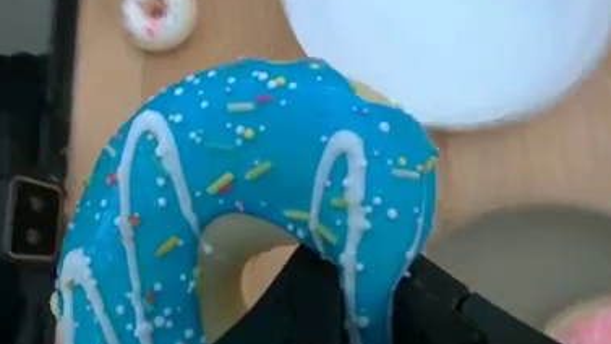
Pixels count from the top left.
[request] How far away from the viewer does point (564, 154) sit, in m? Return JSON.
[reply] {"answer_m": 0.291}
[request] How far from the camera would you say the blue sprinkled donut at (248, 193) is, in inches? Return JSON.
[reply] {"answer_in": 3.5}
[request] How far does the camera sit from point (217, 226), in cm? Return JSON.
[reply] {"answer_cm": 9.3}
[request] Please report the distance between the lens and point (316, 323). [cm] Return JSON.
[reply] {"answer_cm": 6.5}
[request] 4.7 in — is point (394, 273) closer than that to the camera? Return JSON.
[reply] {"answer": true}
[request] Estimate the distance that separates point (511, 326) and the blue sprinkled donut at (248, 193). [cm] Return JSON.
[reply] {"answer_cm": 4.5}
